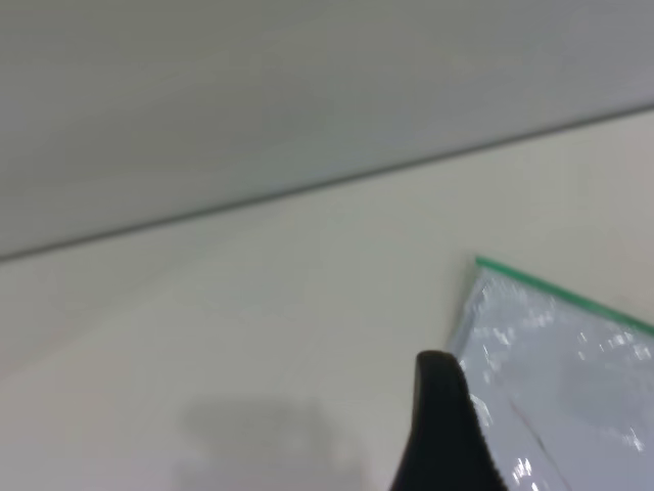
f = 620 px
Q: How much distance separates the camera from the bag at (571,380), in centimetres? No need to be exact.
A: About 64cm
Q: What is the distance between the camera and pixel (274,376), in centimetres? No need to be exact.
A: About 63cm
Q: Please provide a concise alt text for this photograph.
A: A dark gripper finger is near a clear plastic item with a green edge on a pale surface.
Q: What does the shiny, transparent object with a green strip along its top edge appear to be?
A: A clear plastic bag.
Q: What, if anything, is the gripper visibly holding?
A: Nothing visible.
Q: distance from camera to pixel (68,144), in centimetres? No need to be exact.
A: About 51cm
